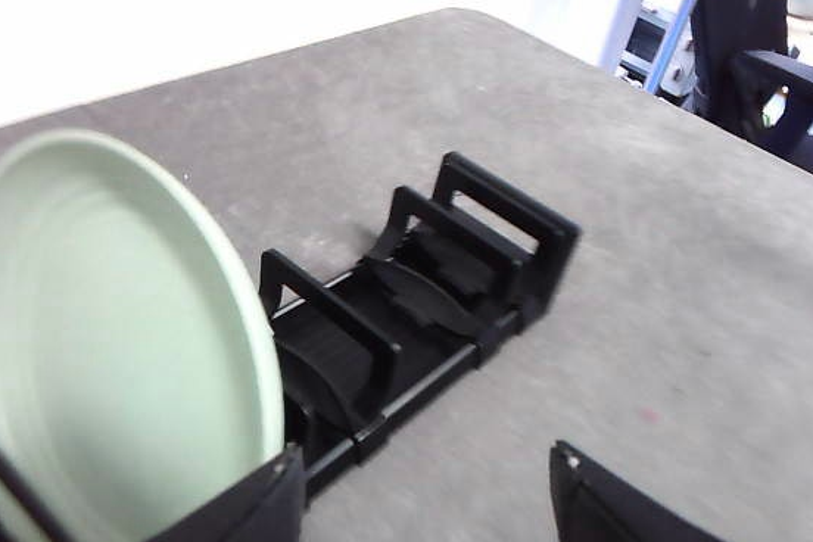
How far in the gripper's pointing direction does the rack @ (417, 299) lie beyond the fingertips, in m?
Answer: 0.335 m
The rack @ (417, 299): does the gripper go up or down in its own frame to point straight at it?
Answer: down
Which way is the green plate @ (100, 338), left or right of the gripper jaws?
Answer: left
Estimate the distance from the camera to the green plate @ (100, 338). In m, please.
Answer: 0.282 m
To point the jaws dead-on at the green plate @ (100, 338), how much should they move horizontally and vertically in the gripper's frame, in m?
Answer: left 0.138 m and down 0.031 m
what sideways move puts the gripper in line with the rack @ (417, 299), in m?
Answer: left 0.008 m
